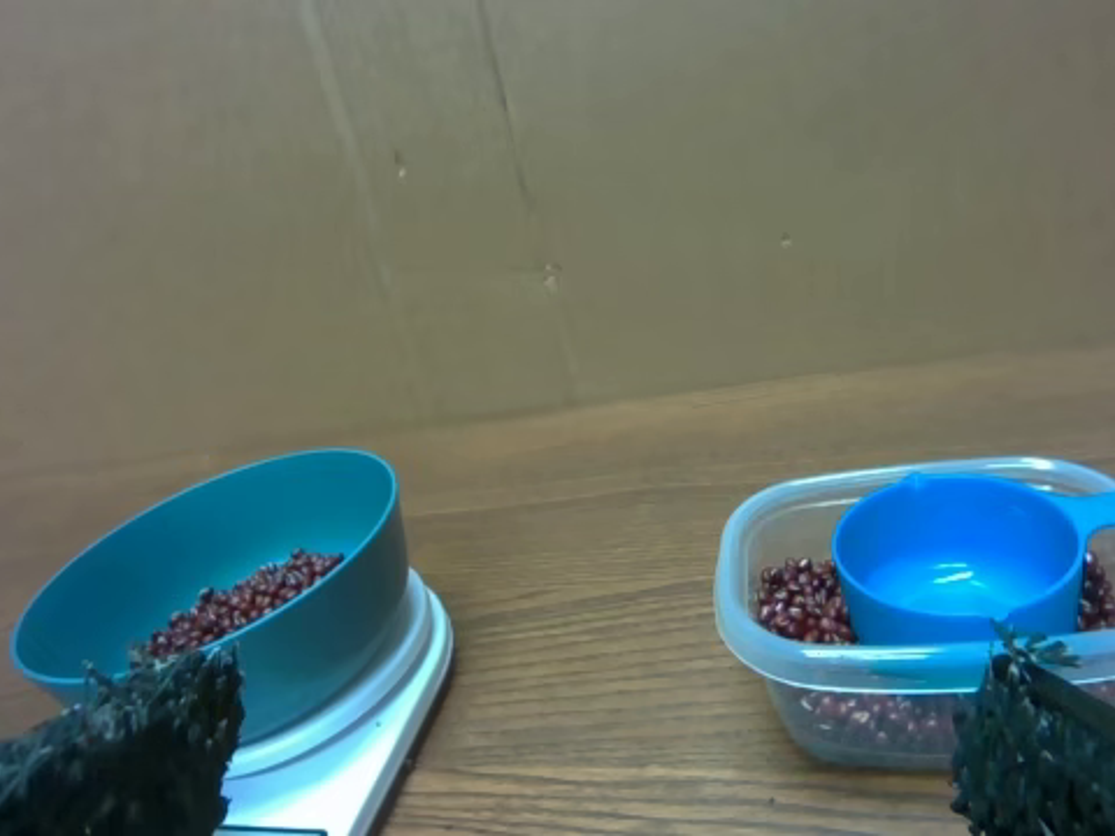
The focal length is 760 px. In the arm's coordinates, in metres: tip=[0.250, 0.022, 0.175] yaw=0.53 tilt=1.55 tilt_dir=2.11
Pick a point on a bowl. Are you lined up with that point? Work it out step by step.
Bowl: at (224, 591)
Where the gripper would land if it went straight down: below the picture
Error right in the picture ≈ -0.245 m
Error up in the picture ≈ 0.252 m
Picture right, in the arm's axes = (cos(yaw), sin(yaw)) = (cos(0.53), sin(0.53)) = (0.863, 0.506)
Picture up, in the arm's axes = (-sin(yaw), cos(yaw)) = (-0.506, 0.863)
Move = error right × picture right + error up × picture up = -0.245 × (0.863, 0.506) + 0.252 × (-0.506, 0.863) = (-0.339, 0.094) m
Goal = tip + move = (0.250, 0.022) + (-0.339, 0.094) = (-0.089, 0.116) m
Length of the move = √((-0.339)² + 0.094²) = 0.352 m
Lined up (within 0.02 m)? 0.352 ≥ 0.02, so no
